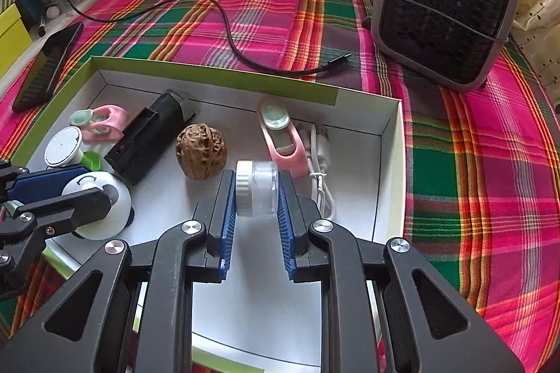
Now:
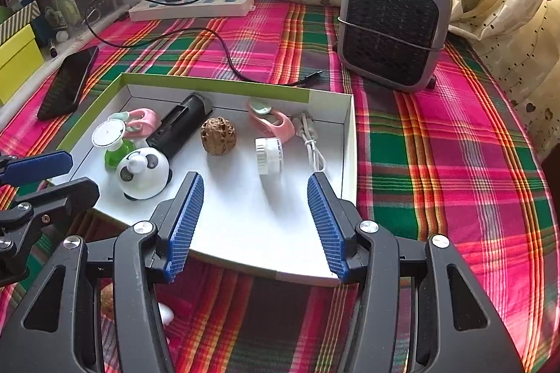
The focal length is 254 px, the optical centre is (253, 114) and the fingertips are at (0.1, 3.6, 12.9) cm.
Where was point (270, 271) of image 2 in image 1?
[255, 369]
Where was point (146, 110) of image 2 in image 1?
[113, 107]
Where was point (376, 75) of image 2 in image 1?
[422, 65]
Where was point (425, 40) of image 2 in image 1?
[489, 26]
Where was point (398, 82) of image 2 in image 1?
[450, 79]
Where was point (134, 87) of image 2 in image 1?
[108, 73]
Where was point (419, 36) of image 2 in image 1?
[483, 20]
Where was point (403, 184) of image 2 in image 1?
[449, 227]
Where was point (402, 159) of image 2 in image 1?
[450, 189]
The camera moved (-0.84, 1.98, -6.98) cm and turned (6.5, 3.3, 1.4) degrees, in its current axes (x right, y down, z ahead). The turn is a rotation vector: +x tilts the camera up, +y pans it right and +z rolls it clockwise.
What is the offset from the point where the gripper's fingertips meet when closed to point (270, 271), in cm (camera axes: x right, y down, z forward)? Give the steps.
In image 1: (255, 369)
Lens distortion: too large to triangulate
Estimated depth ~ 11.4 cm
Right of the camera ~ 0.9 cm
Down from the camera ~ 8.2 cm
From the fingertips = (right, down, depth) - fingertips = (0.9, 8.2, 11.4) - (0.1, 3.6, 12.9) = (0.8, 4.6, -1.5) cm
Would closing now pinch that exact spot? no
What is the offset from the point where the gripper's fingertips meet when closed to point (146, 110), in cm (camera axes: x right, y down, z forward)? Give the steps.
In image 1: (113, 107)
Lens distortion: too large to triangulate
Estimated depth ~ 22.5 cm
Right of the camera ~ -10.1 cm
Down from the camera ~ -0.4 cm
From the fingertips = (right, down, depth) - fingertips = (-10.1, -0.4, 22.5) - (0.1, 3.6, 12.9) = (-10.2, -4.0, 9.6) cm
Would closing now pinch that exact spot? no
